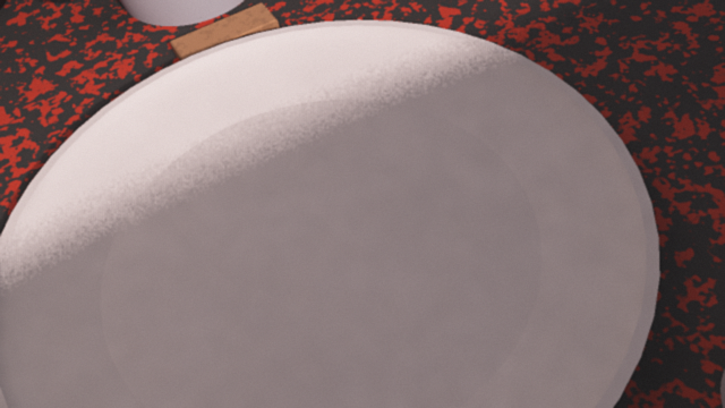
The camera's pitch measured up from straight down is 41 deg.
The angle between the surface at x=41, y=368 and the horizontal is 21 deg.
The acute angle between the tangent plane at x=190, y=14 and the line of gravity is 9 deg.
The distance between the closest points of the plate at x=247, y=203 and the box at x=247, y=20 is 2.0 centimeters.
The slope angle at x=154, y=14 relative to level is 81 deg.
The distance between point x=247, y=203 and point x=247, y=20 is 12.4 centimeters.
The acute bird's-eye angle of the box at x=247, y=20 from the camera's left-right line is 29 deg.
